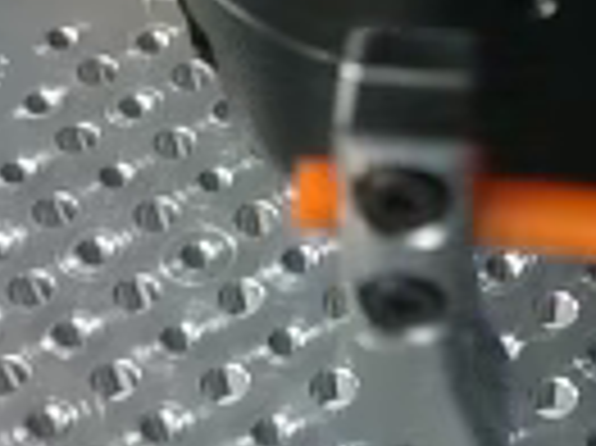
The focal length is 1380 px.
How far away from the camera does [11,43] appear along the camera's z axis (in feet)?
1.056

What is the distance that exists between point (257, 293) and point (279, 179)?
0.094 ft

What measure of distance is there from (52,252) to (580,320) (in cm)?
10.4

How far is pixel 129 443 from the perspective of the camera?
250 millimetres

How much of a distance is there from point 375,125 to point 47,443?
0.676 feet

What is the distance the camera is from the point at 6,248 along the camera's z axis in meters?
0.283

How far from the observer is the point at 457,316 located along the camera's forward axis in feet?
0.204

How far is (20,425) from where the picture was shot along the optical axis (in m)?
0.255

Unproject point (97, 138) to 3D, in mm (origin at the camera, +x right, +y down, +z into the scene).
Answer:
(-41, -17, 302)

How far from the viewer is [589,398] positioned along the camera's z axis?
24.5 centimetres

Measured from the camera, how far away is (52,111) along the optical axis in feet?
1.006

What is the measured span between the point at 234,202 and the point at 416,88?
0.748 ft

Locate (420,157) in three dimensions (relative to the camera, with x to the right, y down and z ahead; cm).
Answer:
(0.5, -0.3, 5.5)

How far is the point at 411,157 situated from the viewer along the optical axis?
2.19 inches

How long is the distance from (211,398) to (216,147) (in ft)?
0.201

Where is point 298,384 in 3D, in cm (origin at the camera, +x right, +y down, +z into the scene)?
(0.0, 2.9, 25.3)

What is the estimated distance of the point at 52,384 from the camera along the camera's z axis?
0.259 meters

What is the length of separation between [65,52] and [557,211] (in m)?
0.270
